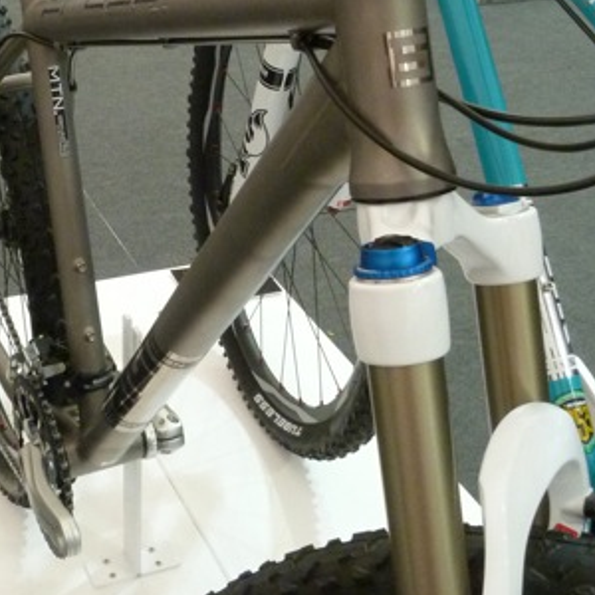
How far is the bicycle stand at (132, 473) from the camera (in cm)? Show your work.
Endpoints: (133, 319), (95, 586)
Physical size: about 30.3 cm
Apparent size = sqrt((133 - 95)^2 + (586 - 319)^2) = 270 px
Focal length: about 1190 px
Distance from the camera = focal length * physical size / apparent size = 1190 * 30.3 / 270 = 133.5 cm
